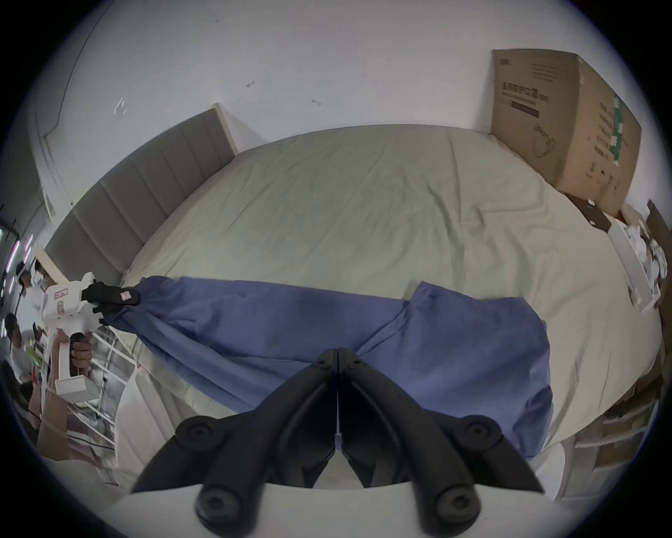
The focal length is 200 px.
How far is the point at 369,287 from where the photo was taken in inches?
9.92

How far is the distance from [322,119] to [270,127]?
31.1cm

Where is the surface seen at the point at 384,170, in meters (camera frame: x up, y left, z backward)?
(0.247, -0.120, -0.447)

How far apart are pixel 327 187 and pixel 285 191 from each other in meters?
0.115

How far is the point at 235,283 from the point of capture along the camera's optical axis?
0.297 m

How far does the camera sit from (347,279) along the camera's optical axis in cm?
26.6

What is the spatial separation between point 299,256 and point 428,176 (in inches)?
13.75

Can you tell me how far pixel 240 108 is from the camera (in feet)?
2.676

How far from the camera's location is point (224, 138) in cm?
89.3

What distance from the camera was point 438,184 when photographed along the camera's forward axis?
372mm

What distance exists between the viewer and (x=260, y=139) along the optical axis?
0.972m

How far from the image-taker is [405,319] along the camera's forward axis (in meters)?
0.206

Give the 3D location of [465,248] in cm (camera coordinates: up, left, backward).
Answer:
(3.2, -19.5, -25.7)

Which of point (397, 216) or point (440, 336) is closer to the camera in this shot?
point (440, 336)

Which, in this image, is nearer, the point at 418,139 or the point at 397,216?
the point at 397,216

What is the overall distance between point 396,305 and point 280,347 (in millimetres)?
142

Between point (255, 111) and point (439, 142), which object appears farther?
point (255, 111)

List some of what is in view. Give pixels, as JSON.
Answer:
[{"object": "cardboard box", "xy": [561, 119]}]
